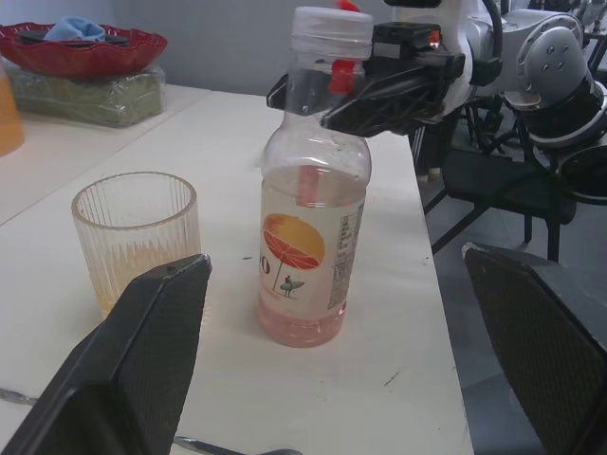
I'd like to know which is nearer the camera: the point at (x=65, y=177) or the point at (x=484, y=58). The point at (x=484, y=58).
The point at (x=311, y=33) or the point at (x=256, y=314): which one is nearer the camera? The point at (x=311, y=33).
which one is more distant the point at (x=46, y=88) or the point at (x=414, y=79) The point at (x=46, y=88).
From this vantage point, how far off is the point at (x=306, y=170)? 0.192 m.
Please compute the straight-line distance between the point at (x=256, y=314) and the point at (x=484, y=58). 0.239 m.
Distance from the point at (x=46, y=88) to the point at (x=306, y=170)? 0.549 m.
